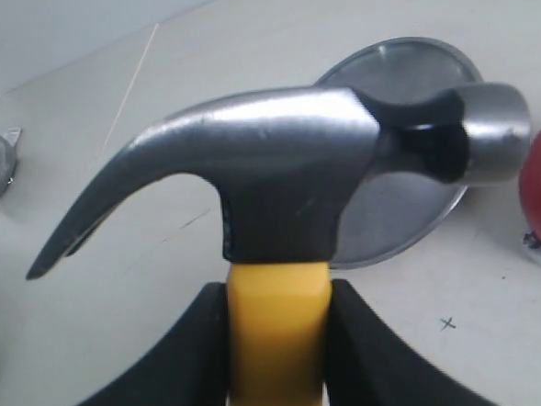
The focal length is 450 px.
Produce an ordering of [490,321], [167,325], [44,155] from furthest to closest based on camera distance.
[44,155] → [167,325] → [490,321]

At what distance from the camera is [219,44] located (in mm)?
655

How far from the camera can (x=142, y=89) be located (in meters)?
0.787

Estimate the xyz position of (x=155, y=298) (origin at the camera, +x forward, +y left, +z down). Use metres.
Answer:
(0.523, 0.131, 0.109)

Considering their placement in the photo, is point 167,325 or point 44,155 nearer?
point 167,325

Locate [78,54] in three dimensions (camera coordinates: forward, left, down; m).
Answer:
(1.083, 0.459, -0.355)

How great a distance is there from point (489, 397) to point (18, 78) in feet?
4.713

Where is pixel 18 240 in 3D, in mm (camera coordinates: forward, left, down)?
(931, 510, 75)

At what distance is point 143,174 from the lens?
0.093m

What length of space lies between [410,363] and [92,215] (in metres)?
0.071

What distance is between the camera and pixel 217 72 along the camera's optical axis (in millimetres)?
627

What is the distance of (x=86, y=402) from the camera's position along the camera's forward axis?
0.068 metres

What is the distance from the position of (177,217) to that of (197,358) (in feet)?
1.592

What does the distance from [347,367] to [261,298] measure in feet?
0.074

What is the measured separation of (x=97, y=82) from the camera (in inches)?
38.14

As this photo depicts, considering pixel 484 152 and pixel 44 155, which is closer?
pixel 484 152

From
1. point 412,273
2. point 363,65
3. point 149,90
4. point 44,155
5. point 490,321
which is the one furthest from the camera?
point 44,155

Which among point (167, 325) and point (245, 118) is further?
point (167, 325)

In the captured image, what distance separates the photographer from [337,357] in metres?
0.099

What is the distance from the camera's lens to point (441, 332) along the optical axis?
0.946 ft

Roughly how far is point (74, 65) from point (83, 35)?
7.03 inches

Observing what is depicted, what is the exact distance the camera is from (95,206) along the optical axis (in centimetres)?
9.8
